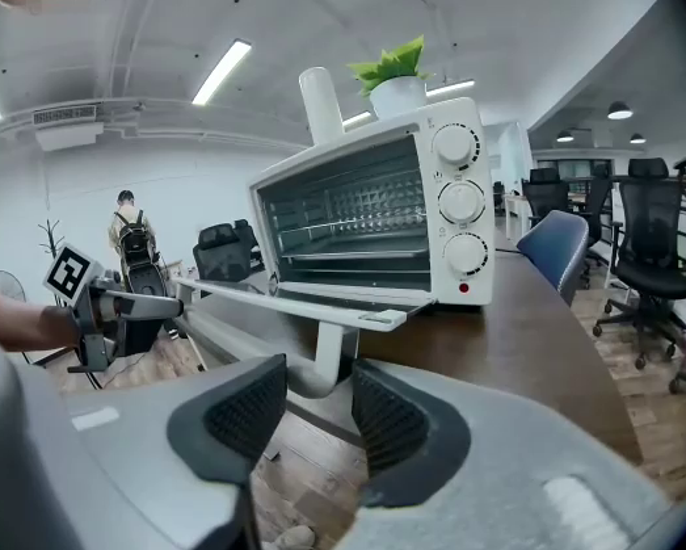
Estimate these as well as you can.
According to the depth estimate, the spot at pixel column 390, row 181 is 46.4 cm from the camera.
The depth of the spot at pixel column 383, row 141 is 22.8 cm.
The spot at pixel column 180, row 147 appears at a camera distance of 234.8 cm.
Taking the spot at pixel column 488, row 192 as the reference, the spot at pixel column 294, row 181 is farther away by 15.3 cm.
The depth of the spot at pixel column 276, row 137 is 384.3 cm.
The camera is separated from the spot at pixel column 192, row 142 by 250.6 cm.
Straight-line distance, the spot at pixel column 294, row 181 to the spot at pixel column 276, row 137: 485.1 cm.
